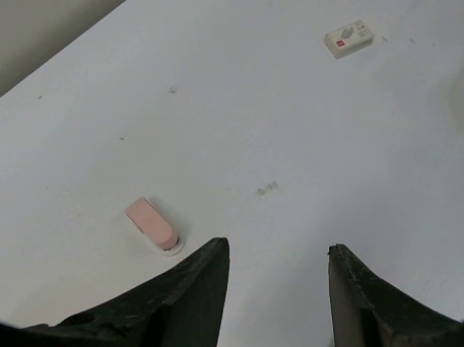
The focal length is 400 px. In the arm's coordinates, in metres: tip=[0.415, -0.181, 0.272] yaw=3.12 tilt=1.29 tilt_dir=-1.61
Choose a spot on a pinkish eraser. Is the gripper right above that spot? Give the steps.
Pinkish eraser: at (140, 212)
Going straight down, the gripper lands at: (273, 326)
Offset right in the image: about -0.131 m
Offset up in the image: about 0.100 m
Image right, in the arm's axes = (cos(yaw), sin(yaw)) = (cos(3.12), sin(3.12)) = (-1.000, 0.022)
Image up, in the arm's axes = (-sin(yaw), cos(yaw)) = (-0.022, -1.000)
Move = offset right * image right + offset up * image up = -0.131 * (-1.000, 0.022) + 0.100 * (-0.022, -1.000) = (0.129, -0.103) m
Goal = tip + move = (0.415, -0.181) + (0.129, -0.103) = (0.544, -0.284) m
Distance to move = sqrt(0.129^2 + (-0.103)^2) = 0.165 m
Lined up (within 0.02 m)? 0.165 >= 0.02, so no
